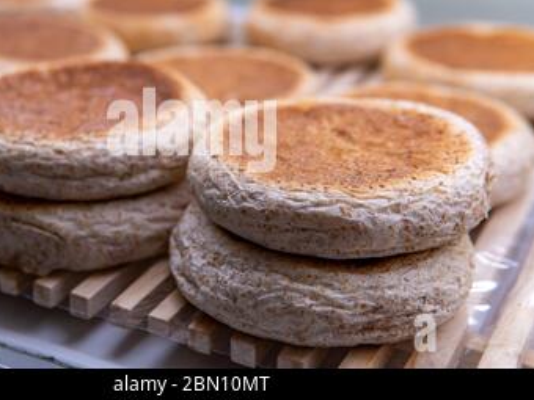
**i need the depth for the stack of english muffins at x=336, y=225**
roughly 42.6 centimetres

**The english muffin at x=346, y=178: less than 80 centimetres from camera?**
yes

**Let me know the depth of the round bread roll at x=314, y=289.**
roughly 43.5 centimetres

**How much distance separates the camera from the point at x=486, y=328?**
roughly 45.3 centimetres

